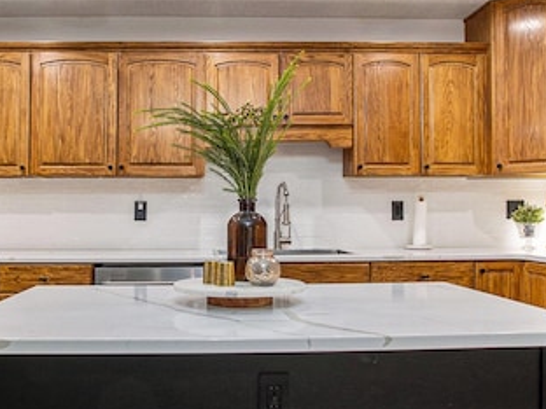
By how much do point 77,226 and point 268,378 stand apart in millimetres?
2870

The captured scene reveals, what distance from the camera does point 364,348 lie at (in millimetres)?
1278

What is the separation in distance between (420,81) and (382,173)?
625 mm

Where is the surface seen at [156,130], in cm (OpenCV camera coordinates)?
(-72, -46, 377)

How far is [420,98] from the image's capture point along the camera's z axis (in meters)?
3.98

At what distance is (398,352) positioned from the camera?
58.9 inches

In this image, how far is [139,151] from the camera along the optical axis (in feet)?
12.3

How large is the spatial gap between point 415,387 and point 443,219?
2.93 meters

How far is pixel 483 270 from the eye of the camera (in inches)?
145

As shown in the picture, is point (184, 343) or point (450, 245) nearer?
point (184, 343)

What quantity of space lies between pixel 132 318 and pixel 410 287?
43.3 inches

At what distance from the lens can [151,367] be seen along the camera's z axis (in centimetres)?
141

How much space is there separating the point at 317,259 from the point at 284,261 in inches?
7.4

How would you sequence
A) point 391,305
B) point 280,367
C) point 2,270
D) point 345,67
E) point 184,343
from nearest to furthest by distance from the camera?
point 184,343
point 280,367
point 391,305
point 2,270
point 345,67

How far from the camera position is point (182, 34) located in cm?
412

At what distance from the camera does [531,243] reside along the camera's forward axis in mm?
4268

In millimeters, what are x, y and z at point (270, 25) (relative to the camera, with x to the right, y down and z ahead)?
(-27, -1192, 4151)

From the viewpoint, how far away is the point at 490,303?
181 centimetres

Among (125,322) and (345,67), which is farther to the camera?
(345,67)

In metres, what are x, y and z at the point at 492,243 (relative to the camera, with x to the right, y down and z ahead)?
(1.47, 0.27, 4.32)

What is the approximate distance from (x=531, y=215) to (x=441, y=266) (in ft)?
2.68

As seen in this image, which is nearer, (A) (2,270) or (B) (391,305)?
(B) (391,305)

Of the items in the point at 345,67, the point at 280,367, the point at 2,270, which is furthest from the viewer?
the point at 345,67
